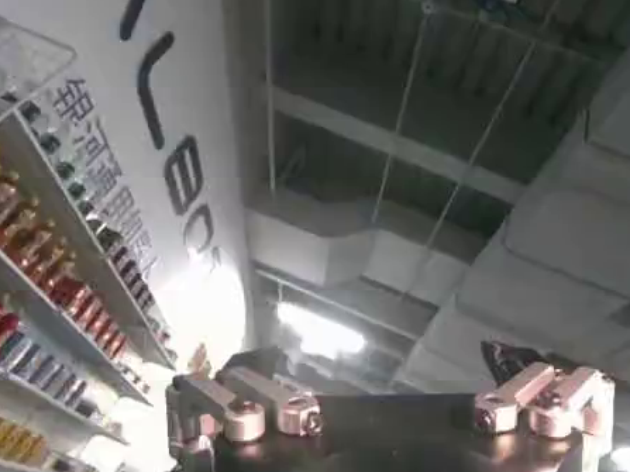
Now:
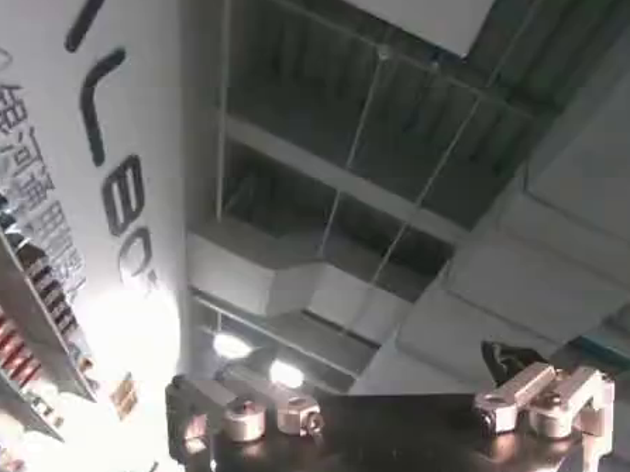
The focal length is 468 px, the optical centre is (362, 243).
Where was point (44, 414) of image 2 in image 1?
[133, 382]
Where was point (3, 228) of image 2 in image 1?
[84, 215]
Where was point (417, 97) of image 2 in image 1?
[465, 51]
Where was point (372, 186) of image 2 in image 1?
[423, 148]
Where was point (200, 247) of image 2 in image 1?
[258, 221]
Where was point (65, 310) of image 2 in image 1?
[142, 287]
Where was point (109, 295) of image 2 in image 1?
[179, 271]
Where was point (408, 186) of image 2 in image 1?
[459, 146]
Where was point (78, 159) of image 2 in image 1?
[140, 144]
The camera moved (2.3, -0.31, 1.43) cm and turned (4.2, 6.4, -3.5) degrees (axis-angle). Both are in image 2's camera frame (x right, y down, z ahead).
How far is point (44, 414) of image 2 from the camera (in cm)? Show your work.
Same point in image 1: (133, 382)
Lens distortion: small
With the camera's turn undone = (133, 382) rotated by (-4.2, -6.4, 3.5) degrees = (47, 414)
Parallax in x = 47 − 44 = 3 px, too small to triangulate
Estimated depth ≈ 314.0 cm
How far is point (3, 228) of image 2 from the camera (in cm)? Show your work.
Same point in image 1: (84, 215)
Lens distortion: small
With the camera's turn undone = (84, 215) rotated by (-4.2, -6.4, 3.5) degrees = (10, 229)
Parallax in x = 10 − 3 = 7 px, too small to triangulate
Estimated depth ≈ 188.5 cm
